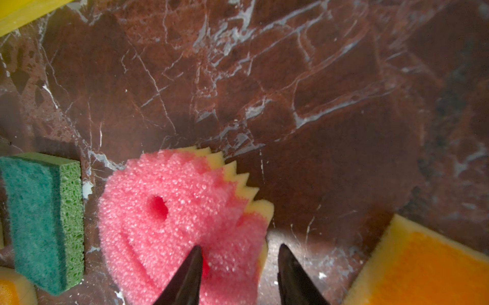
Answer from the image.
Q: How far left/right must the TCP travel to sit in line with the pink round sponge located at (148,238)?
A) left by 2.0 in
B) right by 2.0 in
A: A) left by 2.0 in
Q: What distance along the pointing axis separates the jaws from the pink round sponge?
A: 0.3 in
